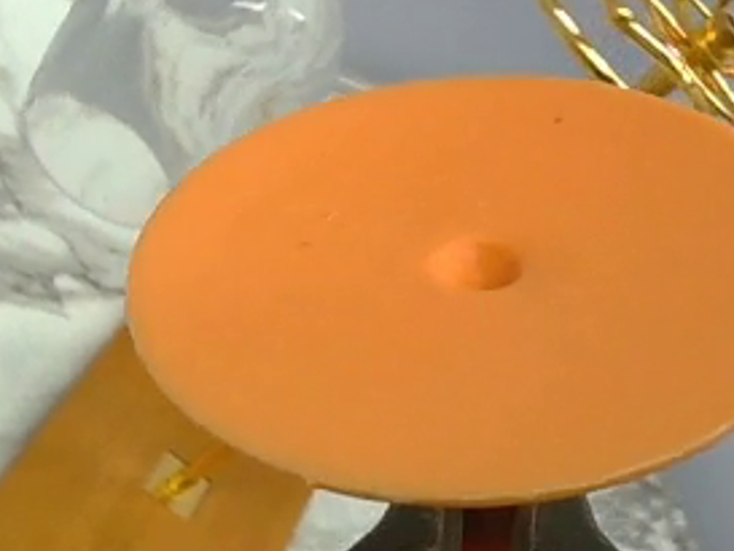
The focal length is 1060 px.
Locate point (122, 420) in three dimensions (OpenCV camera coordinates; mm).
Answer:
(-104, 64, 481)

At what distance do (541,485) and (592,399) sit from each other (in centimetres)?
1.1

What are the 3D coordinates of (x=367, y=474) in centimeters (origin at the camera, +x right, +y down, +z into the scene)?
(0.0, 1.7, 9.1)

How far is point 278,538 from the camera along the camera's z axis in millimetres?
497

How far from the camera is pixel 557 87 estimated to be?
0.136 metres

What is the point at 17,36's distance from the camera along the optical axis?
23.91 inches

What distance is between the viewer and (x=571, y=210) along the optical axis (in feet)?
0.380

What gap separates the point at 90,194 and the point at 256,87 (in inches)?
2.50

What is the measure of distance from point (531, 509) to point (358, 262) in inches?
1.27

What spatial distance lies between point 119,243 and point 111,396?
11.0 centimetres

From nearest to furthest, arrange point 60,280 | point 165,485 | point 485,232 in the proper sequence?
point 485,232, point 165,485, point 60,280

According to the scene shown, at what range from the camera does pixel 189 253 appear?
0.386 ft

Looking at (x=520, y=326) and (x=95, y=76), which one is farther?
(x=95, y=76)

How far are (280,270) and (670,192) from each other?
0.144ft

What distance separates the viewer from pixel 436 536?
0.105 metres

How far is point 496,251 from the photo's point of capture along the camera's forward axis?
114mm

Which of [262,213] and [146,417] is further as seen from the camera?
[146,417]

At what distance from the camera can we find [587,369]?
3.82 inches

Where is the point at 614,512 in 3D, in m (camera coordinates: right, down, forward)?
(0.175, 0.168, 0.727)

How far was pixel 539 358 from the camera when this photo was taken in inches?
3.91

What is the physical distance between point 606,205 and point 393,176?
26 mm

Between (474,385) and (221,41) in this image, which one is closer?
(474,385)

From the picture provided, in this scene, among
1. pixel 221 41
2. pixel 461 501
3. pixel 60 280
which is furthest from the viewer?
pixel 60 280
